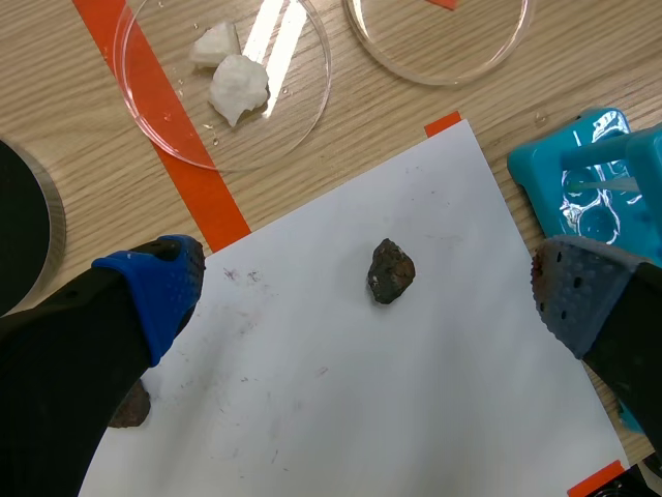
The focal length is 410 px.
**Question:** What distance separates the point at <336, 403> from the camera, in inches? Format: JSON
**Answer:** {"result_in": 7.9}

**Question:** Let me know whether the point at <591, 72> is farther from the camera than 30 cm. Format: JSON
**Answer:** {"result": false}

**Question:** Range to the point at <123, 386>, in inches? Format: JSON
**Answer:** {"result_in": 3.3}

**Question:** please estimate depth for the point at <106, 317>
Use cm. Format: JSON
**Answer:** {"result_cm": 7.6}

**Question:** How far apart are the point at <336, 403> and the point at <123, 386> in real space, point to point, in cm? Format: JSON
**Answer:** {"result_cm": 13.2}

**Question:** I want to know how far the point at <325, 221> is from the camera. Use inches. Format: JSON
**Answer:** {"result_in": 7.7}

